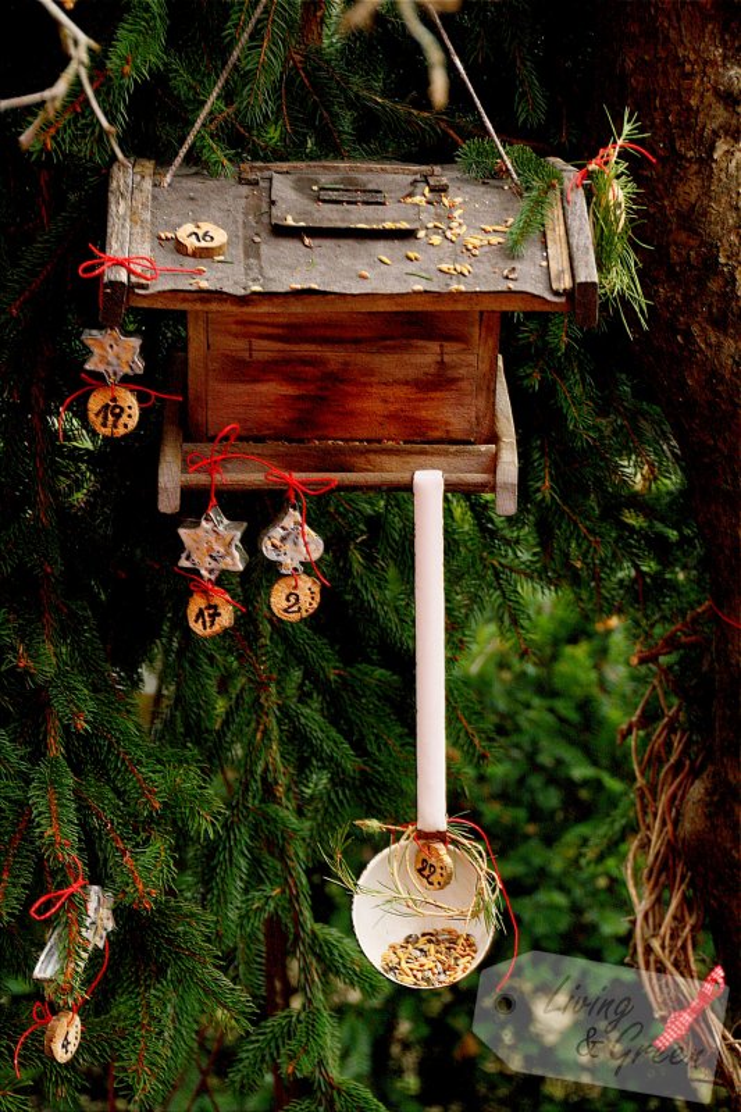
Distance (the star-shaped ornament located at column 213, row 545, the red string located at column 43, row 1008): 35 centimeters
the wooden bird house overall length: 33 centimeters
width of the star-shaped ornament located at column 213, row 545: 5 centimeters
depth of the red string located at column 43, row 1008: 131 centimeters
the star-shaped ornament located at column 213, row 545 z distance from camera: 132 centimeters
